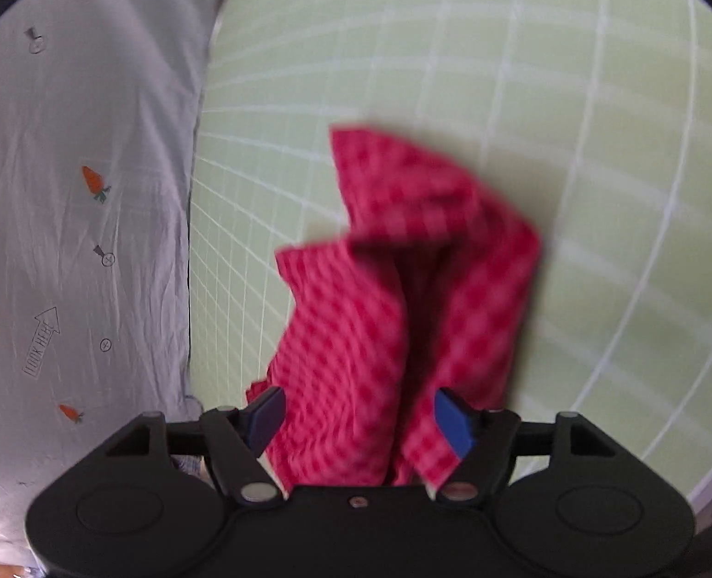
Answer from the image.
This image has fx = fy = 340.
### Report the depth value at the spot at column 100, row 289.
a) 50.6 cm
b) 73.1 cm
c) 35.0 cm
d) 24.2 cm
a)

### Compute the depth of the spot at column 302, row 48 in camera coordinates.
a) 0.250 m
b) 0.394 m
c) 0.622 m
a)

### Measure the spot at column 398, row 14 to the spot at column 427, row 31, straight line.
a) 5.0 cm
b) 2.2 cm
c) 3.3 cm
c)

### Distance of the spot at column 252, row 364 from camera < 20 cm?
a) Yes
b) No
b)

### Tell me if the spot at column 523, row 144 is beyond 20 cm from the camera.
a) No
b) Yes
a)

